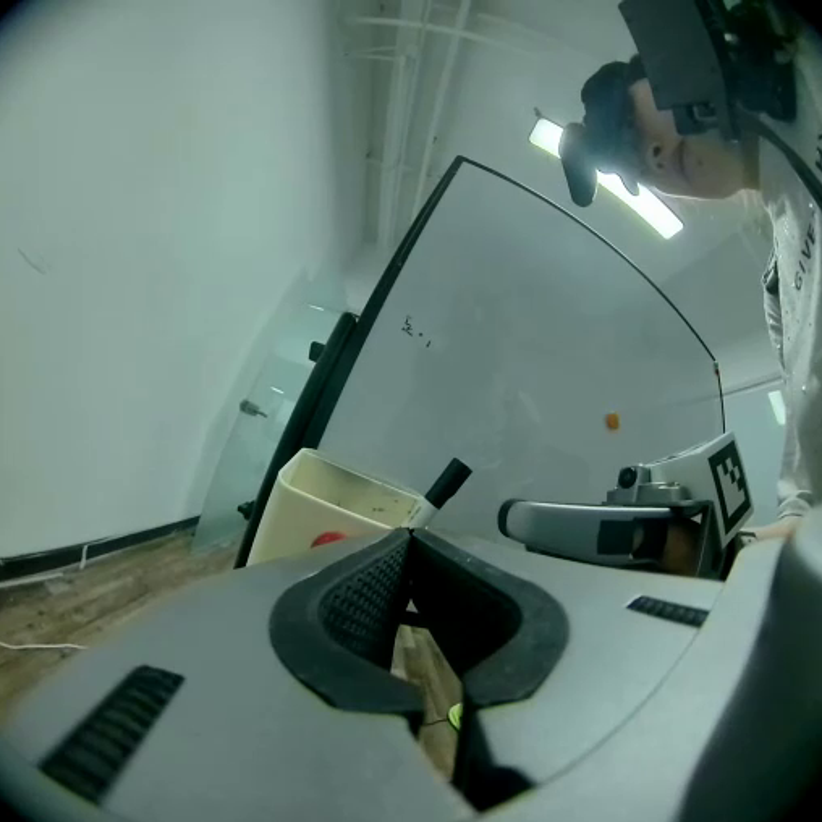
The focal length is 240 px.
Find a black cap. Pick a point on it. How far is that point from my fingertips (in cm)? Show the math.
Where the fingertips would meet: at (424, 524), depth ≈ 11.0 cm
Black cap: at (445, 484), depth ≈ 18.4 cm
Forward = object depth − fingertip depth = 18.4 − 11.0 = 7.4 cm
Right of the fingertips ≈ 2.2 cm
Down from the fingertips ≈ 0.3 cm
Distance = √(forward² + right² + down²) = √(7.4² + 2.2² + 0.3²) = 7.7 cm
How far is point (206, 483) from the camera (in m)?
1.581
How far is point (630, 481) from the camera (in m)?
0.146
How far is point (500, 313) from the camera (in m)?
0.359
